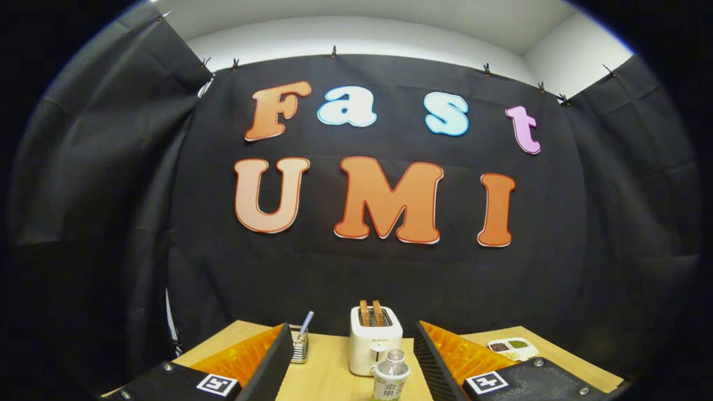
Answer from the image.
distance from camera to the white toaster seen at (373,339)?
It's roughly 0.413 meters from the lens.

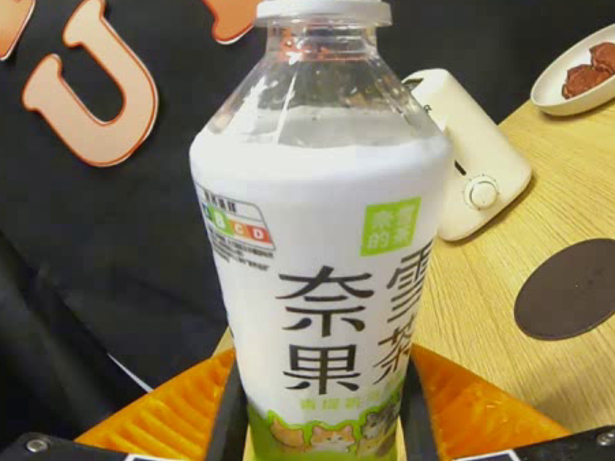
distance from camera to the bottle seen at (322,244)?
It's roughly 0.083 meters from the lens.

